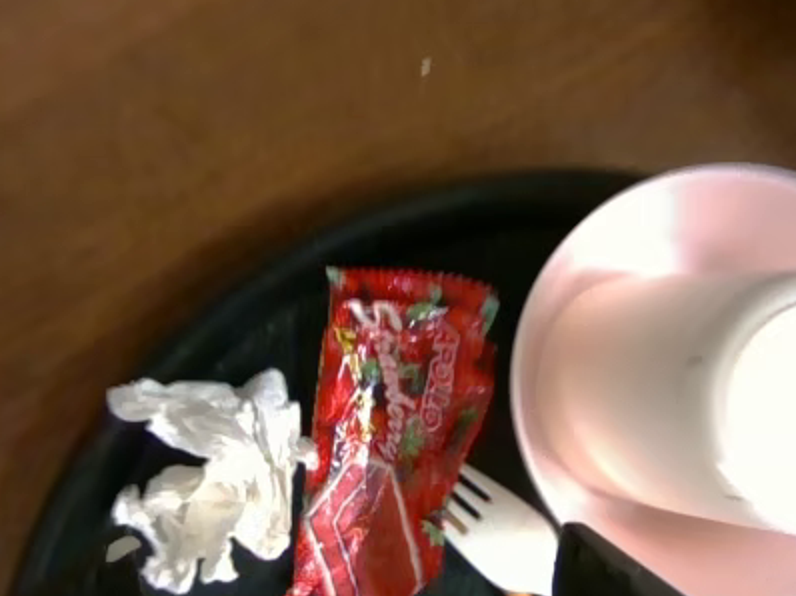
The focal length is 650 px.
Q: Which side of the small white cup at (789, 403) would you tap to send it toward the middle of the picture, left or right?
A: right
Q: In a horizontally flipped copy of this photo, which side of the red wrapper at (381, 469) would the small white cup at (789, 403) be on: left or right?
A: left
